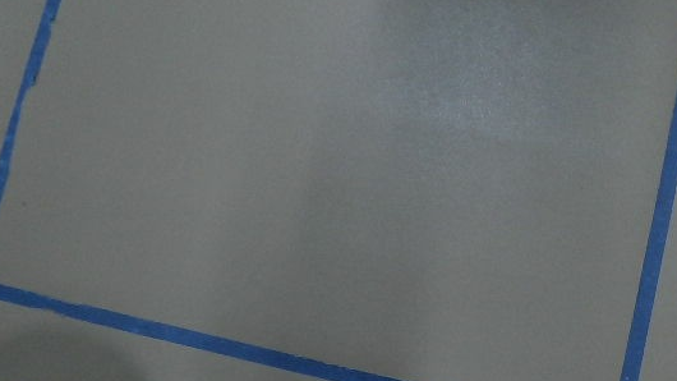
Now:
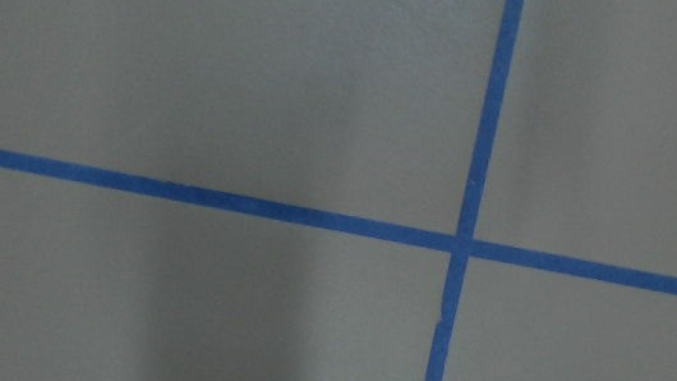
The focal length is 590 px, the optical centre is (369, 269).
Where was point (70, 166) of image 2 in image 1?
[244, 347]
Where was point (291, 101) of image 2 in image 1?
[452, 295]
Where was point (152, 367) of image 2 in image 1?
out of view
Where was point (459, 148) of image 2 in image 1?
[612, 345]
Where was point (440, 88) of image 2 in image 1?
[593, 288]
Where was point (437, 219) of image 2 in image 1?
out of view
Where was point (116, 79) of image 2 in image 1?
[293, 270]
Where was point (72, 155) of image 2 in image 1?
[247, 337]
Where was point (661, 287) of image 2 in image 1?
out of view
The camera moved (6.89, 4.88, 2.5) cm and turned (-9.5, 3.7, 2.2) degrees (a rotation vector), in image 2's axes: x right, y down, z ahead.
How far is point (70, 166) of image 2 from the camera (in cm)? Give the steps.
Same point in image 1: (244, 347)
Lens distortion: small
Without the rotation = (244, 347) rotated by (9.5, -3.7, -2.2) degrees = (206, 255)
Disparity in x = 206 − 70 = 136 px
Pixels from centre = 206 − 369 = -163 px
Depth = (focal length × move right − pixels from centre × move ahead) ÷ disparity = (590 × 6.89 − (-163) × 2.5) ÷ 136 = (4065.1 − (-407.5)) ÷ 136 = 4472.6 ÷ 136 = 32.9 cm
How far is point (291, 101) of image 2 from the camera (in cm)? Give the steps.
Same point in image 1: (452, 295)
Lens distortion: small
Without the rotation = (452, 295) rotated by (9.5, -3.7, -2.2) degrees = (413, 194)
Disparity in x = 413 − 291 = 122 px
Pixels from centre = 413 − 369 = 44 px
Depth = (focal length × move right − pixels from centre × move ahead) ÷ disparity = (590 × 6.89 − 44 × 2.5) ÷ 122 = (4065.1 − 110) ÷ 122 = 3955.1 ÷ 122 = 32.4 cm
